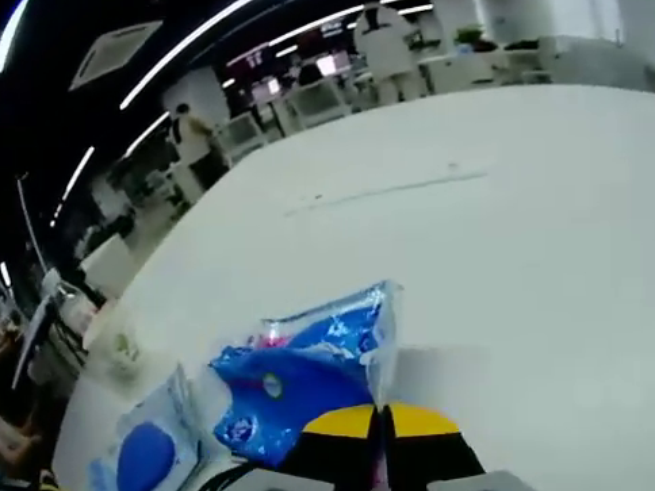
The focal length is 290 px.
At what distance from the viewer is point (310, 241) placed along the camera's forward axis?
0.345 metres

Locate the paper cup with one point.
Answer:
[118, 344]

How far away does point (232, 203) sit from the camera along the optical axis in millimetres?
622

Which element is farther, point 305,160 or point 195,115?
point 195,115

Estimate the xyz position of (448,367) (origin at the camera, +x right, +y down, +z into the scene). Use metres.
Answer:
(0.075, 0.077, 0.159)

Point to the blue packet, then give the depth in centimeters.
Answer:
(301, 378), 12.5 centimeters

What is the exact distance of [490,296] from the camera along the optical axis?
0.603 ft

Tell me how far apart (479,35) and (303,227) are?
3418 mm

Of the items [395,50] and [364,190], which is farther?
[395,50]

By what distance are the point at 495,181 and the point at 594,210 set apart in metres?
0.125

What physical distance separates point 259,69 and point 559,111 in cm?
330.7

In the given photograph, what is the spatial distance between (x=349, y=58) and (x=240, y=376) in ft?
10.793

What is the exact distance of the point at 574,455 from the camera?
76 millimetres

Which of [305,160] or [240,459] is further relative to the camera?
[305,160]

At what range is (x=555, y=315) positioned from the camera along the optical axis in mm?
145

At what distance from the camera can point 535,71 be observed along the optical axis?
182.8 centimetres

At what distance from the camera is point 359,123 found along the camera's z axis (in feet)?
2.448

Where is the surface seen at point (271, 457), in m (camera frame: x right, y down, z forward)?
(-0.034, 0.108, 0.118)

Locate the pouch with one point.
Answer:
(138, 465)

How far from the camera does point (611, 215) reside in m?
0.175
